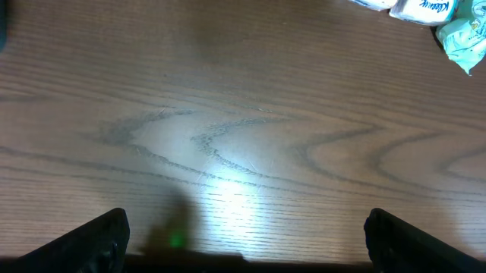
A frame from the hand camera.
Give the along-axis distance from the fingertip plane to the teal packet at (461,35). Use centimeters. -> Close to 19.6cm.
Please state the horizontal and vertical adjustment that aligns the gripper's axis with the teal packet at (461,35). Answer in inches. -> Move the gripper 8.6in to the right and 2.2in up.
